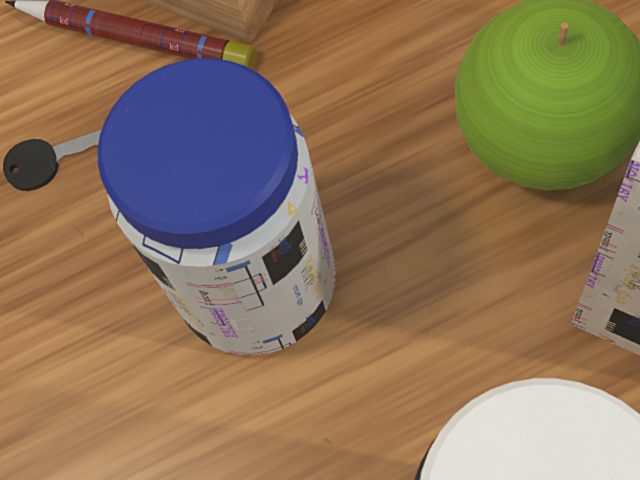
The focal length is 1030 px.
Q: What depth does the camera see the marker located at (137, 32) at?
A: 43.9 cm
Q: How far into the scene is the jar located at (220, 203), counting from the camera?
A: 28.6 cm
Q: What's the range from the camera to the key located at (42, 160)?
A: 42.7 cm
